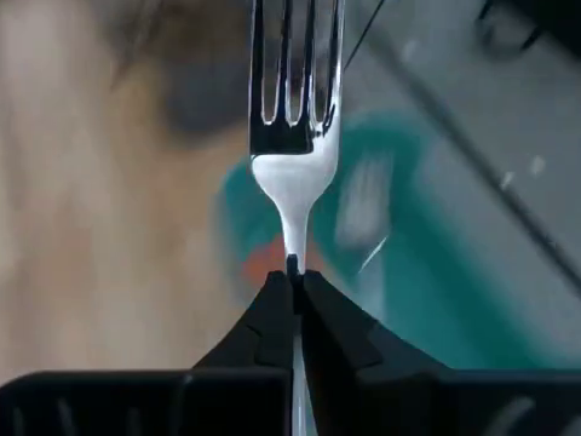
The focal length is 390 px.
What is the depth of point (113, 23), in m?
0.342
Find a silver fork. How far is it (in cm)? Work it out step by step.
Location: (293, 144)
Edge pixels: (249, 134), (337, 138)
Size in the image = √((337 − 249)² + (138 − 134)²) = 88 px
Physical size ≈ 2.6 cm
Distance = focal length × physical size ÷ size in the image = 390 × 2.6 ÷ 88 = 11.5 cm
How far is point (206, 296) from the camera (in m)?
0.250
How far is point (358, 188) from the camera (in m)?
0.281
